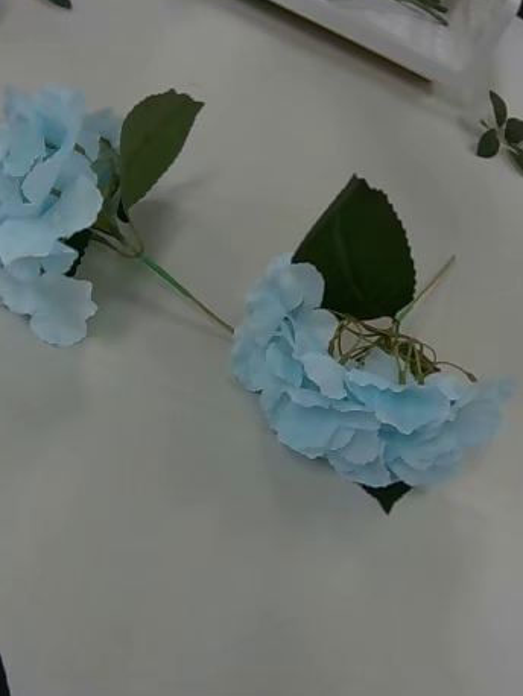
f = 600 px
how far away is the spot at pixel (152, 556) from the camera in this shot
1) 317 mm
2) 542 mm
1
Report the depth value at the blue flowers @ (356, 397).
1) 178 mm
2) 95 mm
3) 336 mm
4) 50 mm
3
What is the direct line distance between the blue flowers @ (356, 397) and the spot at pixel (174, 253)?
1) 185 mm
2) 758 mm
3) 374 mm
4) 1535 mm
1
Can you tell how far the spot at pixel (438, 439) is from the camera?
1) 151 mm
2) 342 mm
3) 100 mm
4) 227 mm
2
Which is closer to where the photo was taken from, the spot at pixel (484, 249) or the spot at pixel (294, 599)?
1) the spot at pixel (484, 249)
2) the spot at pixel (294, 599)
2
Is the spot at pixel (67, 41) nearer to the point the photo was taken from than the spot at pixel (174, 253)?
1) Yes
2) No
2
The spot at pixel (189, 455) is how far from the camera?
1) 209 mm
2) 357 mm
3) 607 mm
2
